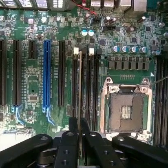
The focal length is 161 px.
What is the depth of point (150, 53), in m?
0.23
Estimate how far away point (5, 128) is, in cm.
22.7
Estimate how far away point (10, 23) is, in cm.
22.0
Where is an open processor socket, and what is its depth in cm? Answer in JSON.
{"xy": [126, 110], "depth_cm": 23.3}
